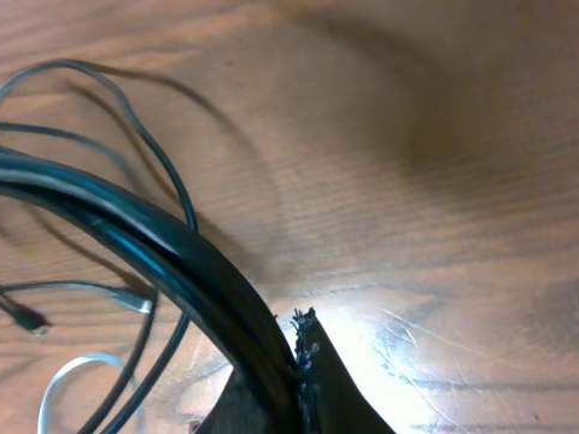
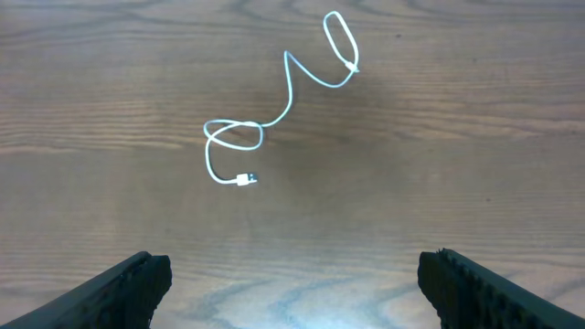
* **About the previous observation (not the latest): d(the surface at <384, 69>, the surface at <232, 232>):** 13 cm
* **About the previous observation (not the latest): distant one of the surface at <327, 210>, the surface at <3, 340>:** the surface at <3, 340>
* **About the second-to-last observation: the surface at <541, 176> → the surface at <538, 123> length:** 3 cm
